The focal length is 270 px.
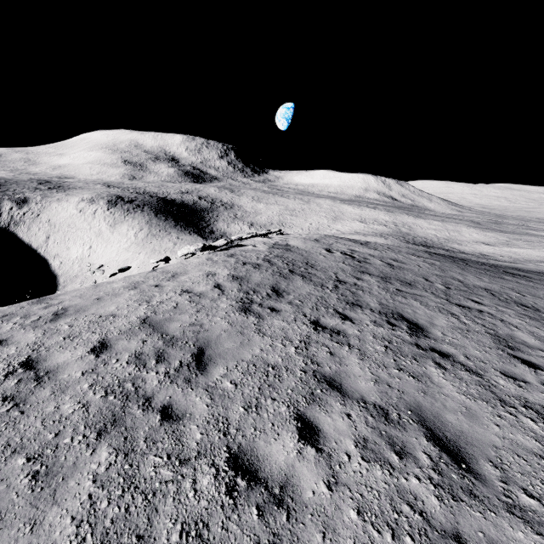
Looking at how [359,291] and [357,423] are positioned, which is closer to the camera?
[357,423]

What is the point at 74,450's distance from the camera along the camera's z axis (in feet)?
10.8

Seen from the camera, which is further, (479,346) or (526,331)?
(526,331)

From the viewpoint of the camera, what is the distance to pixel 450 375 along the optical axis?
5.47m

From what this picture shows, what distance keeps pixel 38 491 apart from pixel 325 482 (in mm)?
3106

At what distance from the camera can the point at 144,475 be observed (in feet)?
10.2

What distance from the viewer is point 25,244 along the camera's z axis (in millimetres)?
59625

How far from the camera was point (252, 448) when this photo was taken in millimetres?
3545

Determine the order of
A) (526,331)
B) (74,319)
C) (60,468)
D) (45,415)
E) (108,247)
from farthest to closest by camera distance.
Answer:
1. (108,247)
2. (526,331)
3. (74,319)
4. (45,415)
5. (60,468)

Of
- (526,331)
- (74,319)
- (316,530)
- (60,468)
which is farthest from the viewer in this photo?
(526,331)

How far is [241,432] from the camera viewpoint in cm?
376

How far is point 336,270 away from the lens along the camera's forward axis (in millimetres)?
12062

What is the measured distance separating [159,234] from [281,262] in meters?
60.7

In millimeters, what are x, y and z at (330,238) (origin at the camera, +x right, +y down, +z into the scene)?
(4649, -2681, 21719)

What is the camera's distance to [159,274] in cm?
1054

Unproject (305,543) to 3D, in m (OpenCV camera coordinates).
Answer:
(0.33, 2.64, 2.64)

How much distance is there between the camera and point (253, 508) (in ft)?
9.47

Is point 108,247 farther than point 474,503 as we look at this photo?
Yes

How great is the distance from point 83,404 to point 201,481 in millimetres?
2159

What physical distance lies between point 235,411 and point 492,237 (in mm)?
88201

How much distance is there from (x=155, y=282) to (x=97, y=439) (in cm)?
654

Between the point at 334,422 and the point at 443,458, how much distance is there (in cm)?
145

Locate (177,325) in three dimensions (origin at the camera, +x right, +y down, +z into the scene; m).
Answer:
(-2.19, 1.25, 6.29)
